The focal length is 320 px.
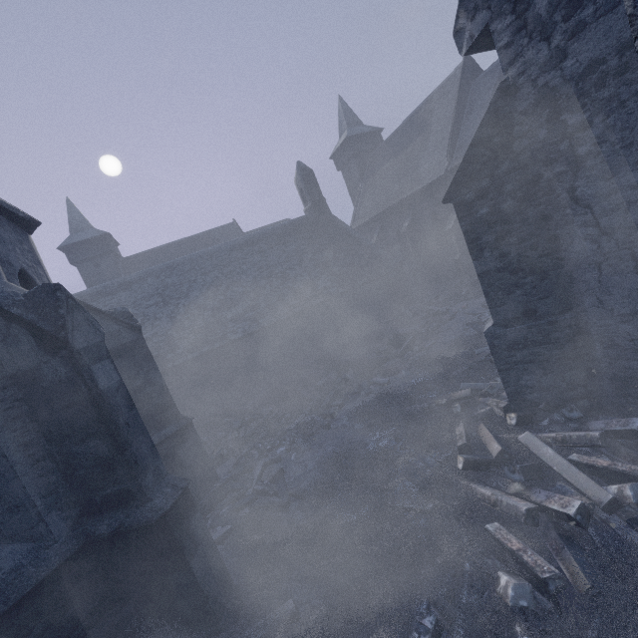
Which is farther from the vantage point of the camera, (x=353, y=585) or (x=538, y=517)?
(x=353, y=585)

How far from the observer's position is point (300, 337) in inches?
734

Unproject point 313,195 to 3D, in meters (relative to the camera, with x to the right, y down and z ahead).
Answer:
(-0.43, -9.66, 25.03)

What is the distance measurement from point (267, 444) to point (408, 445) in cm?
470

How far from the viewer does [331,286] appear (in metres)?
19.8

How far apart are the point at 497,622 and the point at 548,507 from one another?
151 centimetres

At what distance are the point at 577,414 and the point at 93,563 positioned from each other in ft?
24.7

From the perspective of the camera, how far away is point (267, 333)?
18.0m

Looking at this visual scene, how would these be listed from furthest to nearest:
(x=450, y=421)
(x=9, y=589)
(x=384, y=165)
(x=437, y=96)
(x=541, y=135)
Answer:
(x=384, y=165), (x=437, y=96), (x=450, y=421), (x=541, y=135), (x=9, y=589)

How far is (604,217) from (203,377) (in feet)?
54.4

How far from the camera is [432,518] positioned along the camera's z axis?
518 centimetres

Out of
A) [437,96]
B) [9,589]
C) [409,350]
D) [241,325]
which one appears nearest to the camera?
[9,589]

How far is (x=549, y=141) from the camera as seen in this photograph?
458cm

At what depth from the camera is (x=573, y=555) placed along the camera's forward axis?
12.1 feet

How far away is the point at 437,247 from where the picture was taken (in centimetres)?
2286

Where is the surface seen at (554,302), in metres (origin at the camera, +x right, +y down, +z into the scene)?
(3.96, -0.28, 5.35)

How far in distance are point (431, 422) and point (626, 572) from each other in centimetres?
393

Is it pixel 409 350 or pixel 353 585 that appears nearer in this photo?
pixel 353 585

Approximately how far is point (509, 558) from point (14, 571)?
5.98 m

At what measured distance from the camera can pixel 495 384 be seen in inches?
300

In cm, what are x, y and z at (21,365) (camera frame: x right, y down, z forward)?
(-378, 59, 405)

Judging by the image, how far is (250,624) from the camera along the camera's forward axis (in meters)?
4.65

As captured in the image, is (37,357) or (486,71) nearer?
(37,357)
